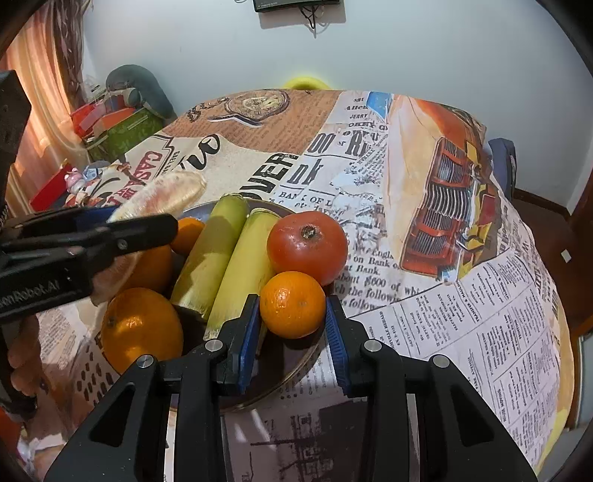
### How far is the spot at x=178, y=101 from me, looking through this camera?
The estimated depth of the spot at x=178, y=101 from the camera is 115.6cm.

### How far is the spot at x=166, y=192 from me, looking through this camera?
The estimated depth of the spot at x=166, y=192 from the camera is 12.5cm.

### How far is the spot at x=112, y=357 from me, looking through this camera?
The estimated depth of the spot at x=112, y=357 from the camera is 9.1cm.

### How far is the spot at x=362, y=168 from me, looking through this camera?
The estimated depth of the spot at x=362, y=168 from the camera is 27.3cm.

### How far is the spot at x=212, y=166 from me, looking through this camera?
The estimated depth of the spot at x=212, y=166 from the camera is 31.1cm.

